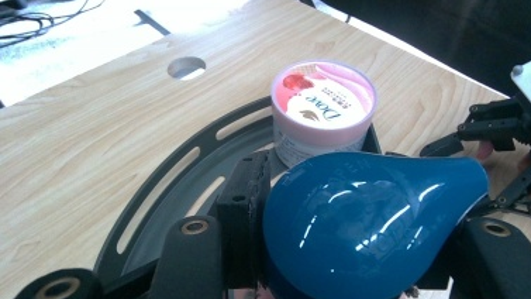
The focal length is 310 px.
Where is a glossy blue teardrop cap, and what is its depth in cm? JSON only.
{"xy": [364, 213], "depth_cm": 7.3}
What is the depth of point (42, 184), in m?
0.288
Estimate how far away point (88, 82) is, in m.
0.378
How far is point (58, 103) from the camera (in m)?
0.354
